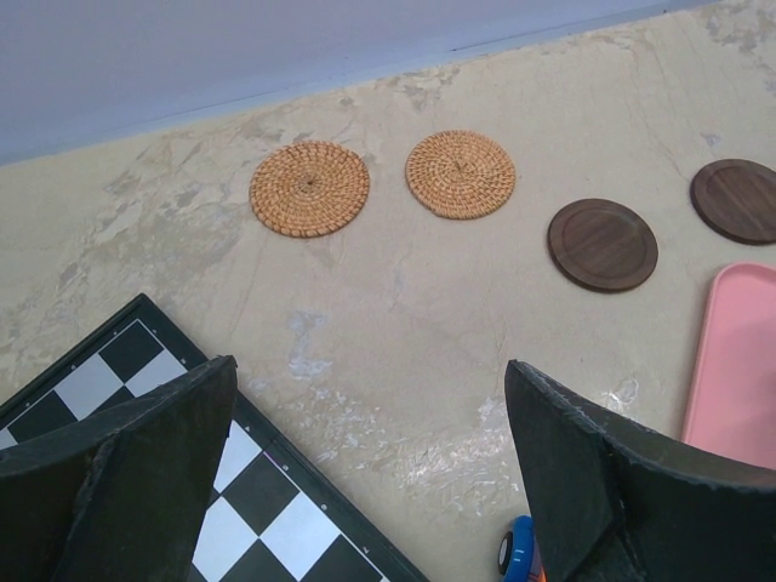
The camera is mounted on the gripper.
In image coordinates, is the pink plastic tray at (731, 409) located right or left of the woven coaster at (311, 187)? Right
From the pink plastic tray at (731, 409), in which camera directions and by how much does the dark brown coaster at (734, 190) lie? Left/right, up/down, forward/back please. Right: 0.060 metres / up: 0.173 metres / forward: 0.080 metres
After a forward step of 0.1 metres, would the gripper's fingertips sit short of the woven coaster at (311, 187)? Yes
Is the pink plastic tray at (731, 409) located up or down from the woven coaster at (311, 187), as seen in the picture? Down
